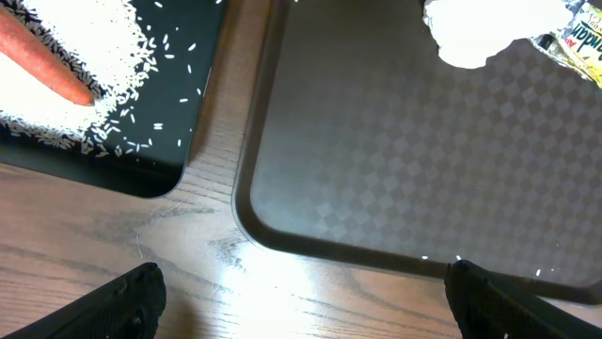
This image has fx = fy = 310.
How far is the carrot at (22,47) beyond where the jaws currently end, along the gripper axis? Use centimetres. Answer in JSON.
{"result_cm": 15.4}
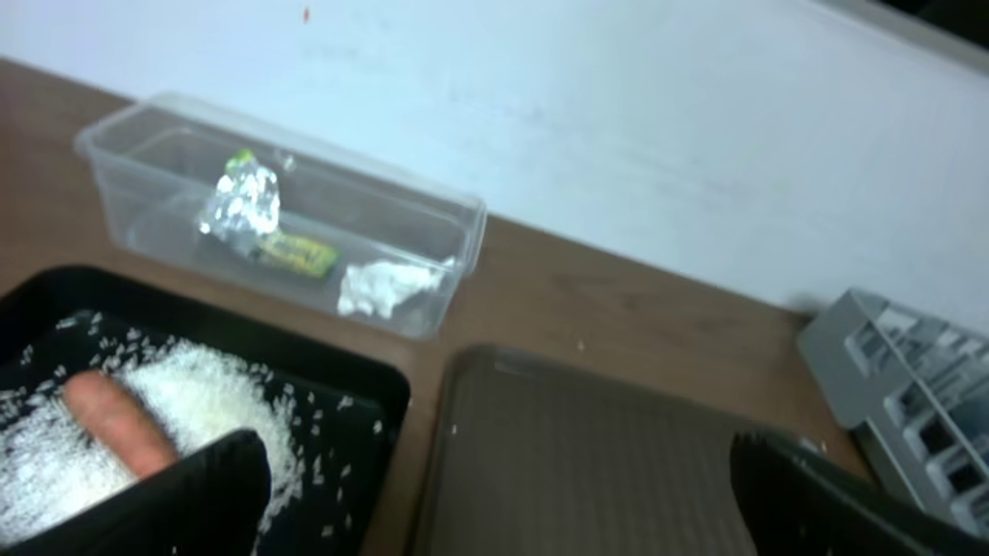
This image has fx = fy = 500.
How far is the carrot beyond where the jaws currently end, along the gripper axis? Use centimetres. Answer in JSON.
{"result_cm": 16.6}
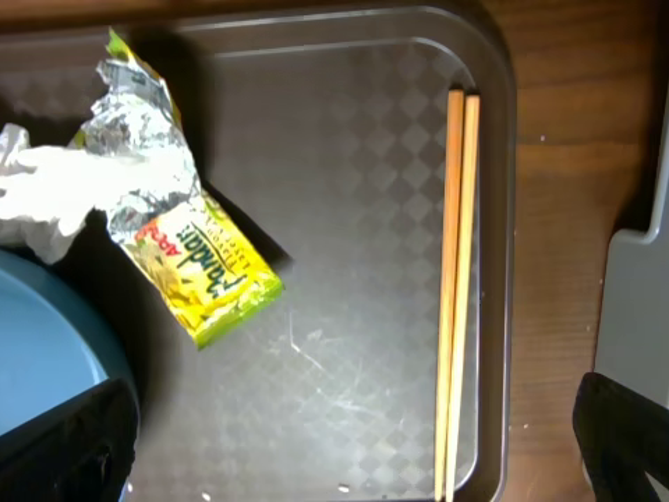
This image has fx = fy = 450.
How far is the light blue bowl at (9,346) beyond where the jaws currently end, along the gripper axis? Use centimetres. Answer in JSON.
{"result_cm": 15.1}
